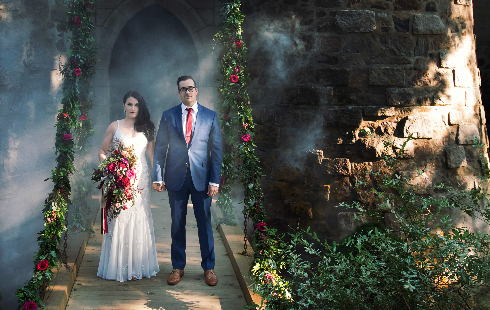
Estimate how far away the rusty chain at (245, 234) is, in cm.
319.5
